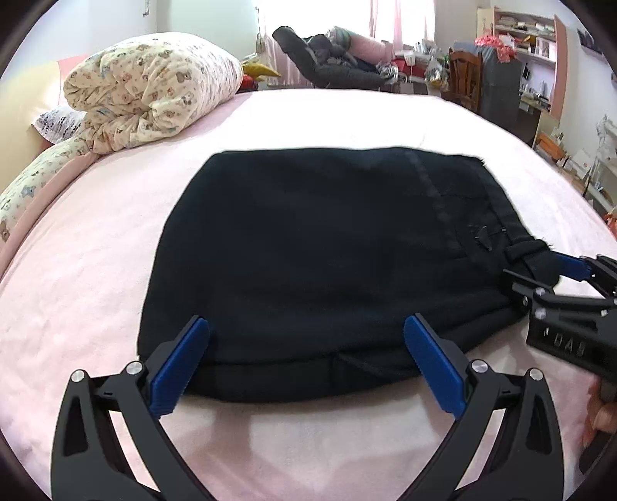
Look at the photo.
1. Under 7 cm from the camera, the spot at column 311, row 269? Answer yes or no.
no
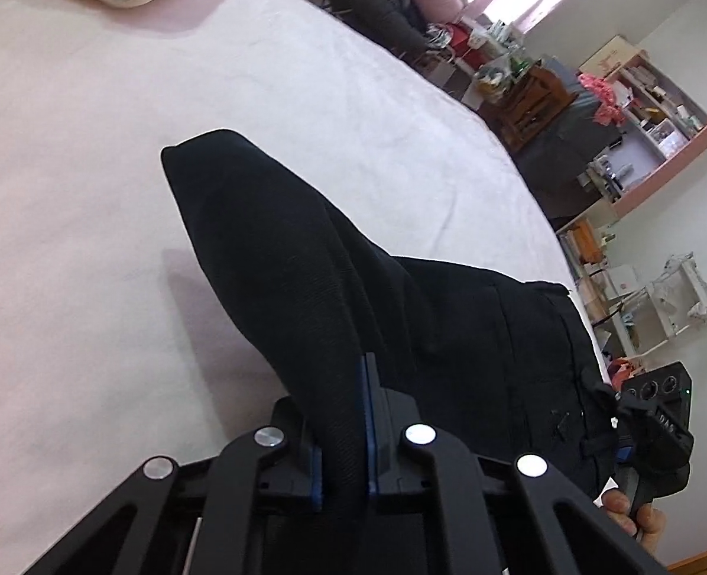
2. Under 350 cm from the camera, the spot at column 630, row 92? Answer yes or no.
yes
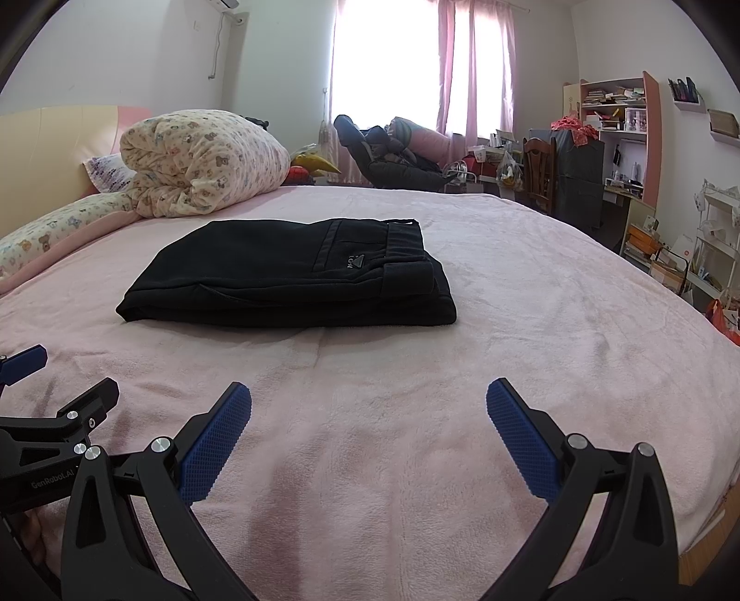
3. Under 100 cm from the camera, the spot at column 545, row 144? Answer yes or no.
no
